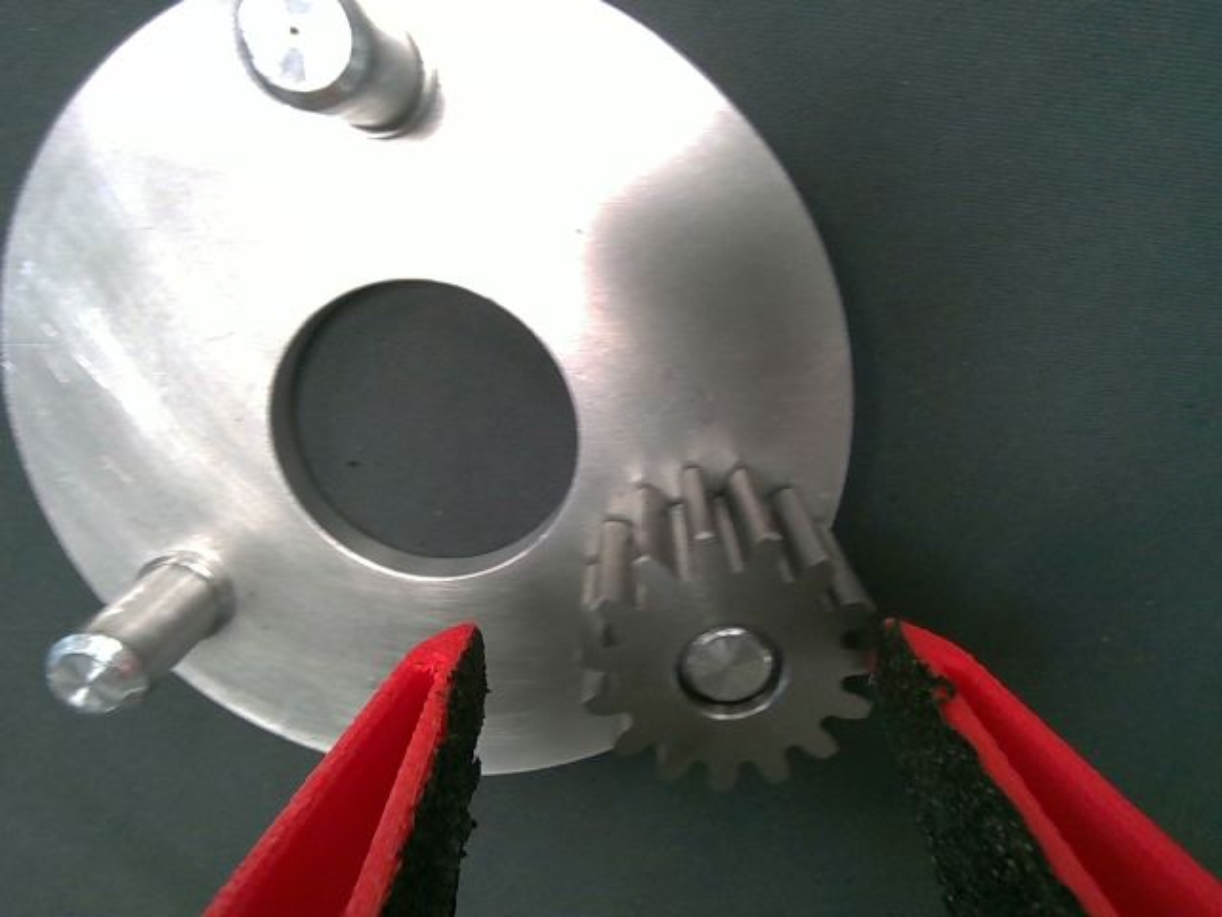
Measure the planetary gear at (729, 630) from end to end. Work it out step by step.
Real size ≈ 4.6 cm
Endpoints: (729, 474), (729, 786)
Apparent size = 786 - 474 = 312 px
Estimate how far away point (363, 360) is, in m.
0.119
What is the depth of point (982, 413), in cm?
12.1
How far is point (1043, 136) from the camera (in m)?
0.107
